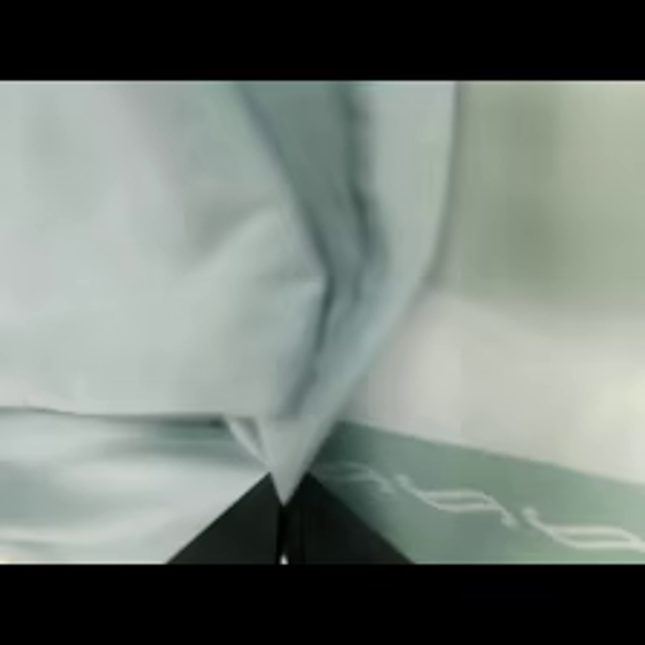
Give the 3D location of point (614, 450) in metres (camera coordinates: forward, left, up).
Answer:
(0.182, -0.092, -0.025)

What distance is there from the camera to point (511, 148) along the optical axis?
0.495 ft

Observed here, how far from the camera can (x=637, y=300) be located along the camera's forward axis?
0.159 meters

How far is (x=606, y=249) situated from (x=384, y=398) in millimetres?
77

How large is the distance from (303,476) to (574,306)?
85 millimetres

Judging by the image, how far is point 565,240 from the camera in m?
0.158

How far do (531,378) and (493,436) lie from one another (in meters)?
0.023

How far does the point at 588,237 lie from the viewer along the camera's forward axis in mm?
155

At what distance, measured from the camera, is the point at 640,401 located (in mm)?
172

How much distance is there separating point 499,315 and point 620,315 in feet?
0.094

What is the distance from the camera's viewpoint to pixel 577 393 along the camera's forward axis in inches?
7.04

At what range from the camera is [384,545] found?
0.140 m

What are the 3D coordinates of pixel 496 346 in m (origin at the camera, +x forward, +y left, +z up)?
(0.183, -0.060, 0.003)

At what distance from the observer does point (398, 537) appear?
22.6 cm

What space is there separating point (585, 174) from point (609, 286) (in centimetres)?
2.9

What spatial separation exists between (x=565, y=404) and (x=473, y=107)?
0.085 metres

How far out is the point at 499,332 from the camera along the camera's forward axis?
18.0 centimetres

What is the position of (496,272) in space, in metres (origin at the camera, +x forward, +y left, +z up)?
(0.171, -0.056, 0.022)

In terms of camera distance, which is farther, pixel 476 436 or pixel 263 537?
pixel 476 436
